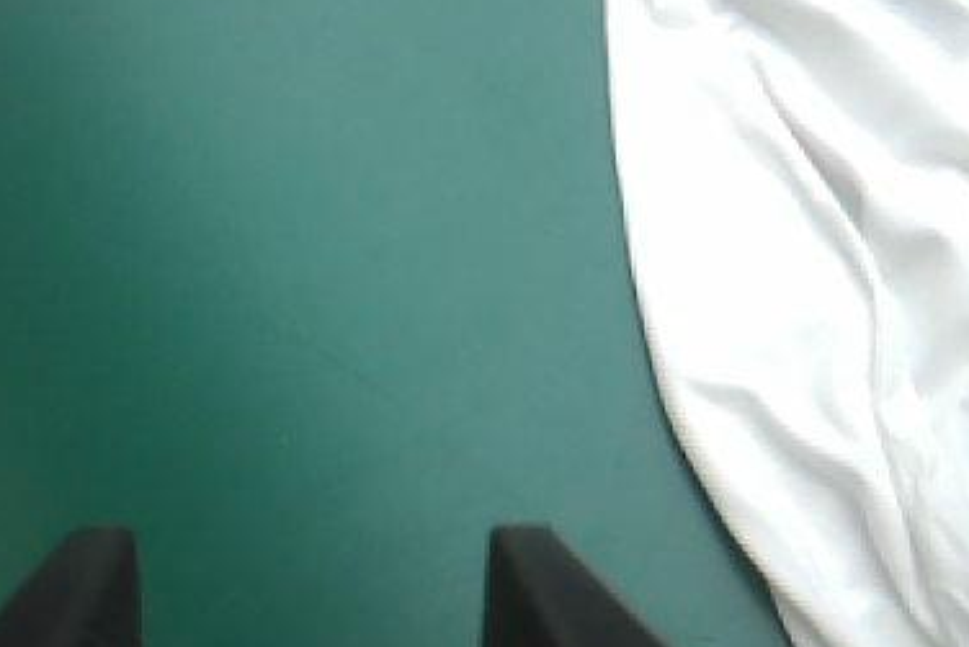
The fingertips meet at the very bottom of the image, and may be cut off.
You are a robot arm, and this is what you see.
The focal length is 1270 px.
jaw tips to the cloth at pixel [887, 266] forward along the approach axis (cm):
32
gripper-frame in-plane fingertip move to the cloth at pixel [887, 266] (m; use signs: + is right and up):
0.20, -0.08
